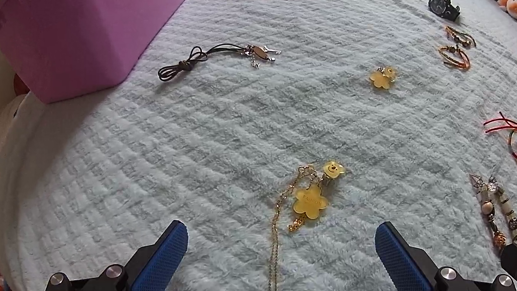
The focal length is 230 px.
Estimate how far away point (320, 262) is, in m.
0.118
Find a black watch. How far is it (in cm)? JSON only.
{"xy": [439, 4], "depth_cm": 30.1}
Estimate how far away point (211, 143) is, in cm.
16.0
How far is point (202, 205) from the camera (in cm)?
13.6
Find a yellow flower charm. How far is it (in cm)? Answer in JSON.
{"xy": [310, 202], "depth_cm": 13.7}
